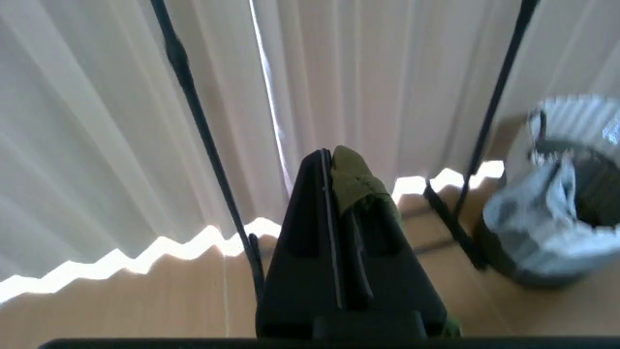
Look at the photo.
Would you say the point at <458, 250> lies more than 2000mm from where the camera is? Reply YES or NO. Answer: NO.
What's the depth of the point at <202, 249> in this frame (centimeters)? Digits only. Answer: 125.3
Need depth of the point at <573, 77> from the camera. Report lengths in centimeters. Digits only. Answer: 106.5
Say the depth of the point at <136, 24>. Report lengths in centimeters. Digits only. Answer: 67.7
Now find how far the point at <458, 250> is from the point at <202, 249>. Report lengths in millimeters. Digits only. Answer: 968
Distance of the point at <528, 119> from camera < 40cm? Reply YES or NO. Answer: NO.
